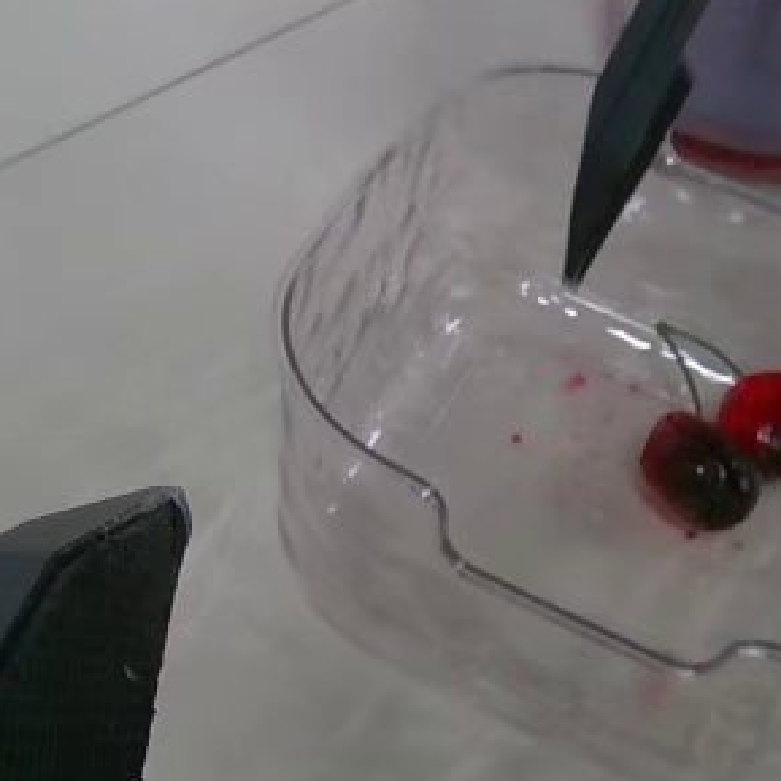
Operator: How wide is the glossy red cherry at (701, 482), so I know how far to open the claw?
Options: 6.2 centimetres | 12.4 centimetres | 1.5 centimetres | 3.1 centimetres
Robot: 3.1 centimetres
